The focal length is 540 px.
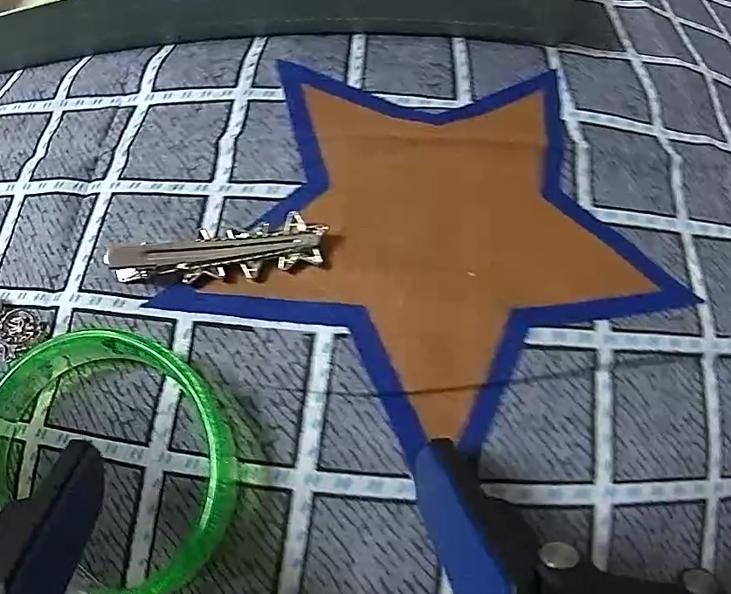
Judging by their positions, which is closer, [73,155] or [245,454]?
[245,454]

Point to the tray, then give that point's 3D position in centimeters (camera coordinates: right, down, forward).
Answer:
(255, 4), at (-3.7, -11.2, 18.0)

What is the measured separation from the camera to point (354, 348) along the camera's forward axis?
0.465 ft

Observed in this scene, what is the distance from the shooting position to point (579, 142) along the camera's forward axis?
0.17 meters

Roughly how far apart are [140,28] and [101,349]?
0.446 feet

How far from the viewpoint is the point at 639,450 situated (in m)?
0.13

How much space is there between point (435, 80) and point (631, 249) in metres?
0.09

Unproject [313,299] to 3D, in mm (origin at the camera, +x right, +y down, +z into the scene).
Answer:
(-14, 1, 148)

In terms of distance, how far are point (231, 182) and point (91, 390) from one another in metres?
0.08

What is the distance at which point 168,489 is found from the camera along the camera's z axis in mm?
125

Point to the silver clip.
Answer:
[219, 258]

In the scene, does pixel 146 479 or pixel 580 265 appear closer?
pixel 146 479

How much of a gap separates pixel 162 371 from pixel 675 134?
20.0cm

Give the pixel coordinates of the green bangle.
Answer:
(106, 459)

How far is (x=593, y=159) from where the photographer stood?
0.555ft

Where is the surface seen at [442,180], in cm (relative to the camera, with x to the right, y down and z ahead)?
(2.5, -3.6, 16.4)

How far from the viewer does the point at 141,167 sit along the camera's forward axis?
0.17 meters

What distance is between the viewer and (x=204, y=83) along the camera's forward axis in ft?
0.60

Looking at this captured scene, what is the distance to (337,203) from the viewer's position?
161mm
